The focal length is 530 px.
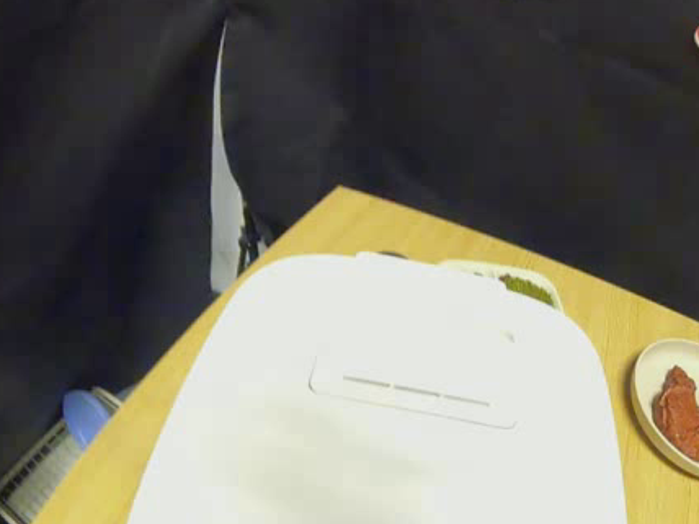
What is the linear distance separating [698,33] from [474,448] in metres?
0.568

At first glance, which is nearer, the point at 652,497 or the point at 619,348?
the point at 652,497

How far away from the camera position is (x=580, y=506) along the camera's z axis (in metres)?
0.198

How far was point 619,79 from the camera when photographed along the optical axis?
53.3 cm

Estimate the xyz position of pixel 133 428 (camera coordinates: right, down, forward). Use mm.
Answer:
(-215, 165, 451)

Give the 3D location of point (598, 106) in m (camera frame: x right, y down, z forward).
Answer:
(0.285, -0.232, 0.567)

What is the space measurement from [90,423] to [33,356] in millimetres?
262

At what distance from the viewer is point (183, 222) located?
3.499 ft

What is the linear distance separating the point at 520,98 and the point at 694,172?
0.241m

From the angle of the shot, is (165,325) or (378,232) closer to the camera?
(378,232)

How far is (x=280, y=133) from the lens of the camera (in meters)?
0.951

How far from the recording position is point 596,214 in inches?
25.22

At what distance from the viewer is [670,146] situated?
53.3 cm

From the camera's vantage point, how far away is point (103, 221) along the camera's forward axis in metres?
0.831

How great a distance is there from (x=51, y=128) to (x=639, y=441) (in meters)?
0.858

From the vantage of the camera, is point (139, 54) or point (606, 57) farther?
point (139, 54)

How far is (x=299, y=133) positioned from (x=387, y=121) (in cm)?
21.2

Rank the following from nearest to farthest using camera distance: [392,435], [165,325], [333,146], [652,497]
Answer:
[392,435] → [652,497] → [333,146] → [165,325]

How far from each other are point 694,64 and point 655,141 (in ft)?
0.412

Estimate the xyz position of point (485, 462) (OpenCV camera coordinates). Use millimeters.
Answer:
(62, 105, 220)

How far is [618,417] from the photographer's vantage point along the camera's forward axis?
18.65 inches

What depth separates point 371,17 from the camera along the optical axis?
0.715m

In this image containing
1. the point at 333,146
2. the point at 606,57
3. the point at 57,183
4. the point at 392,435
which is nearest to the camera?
the point at 392,435
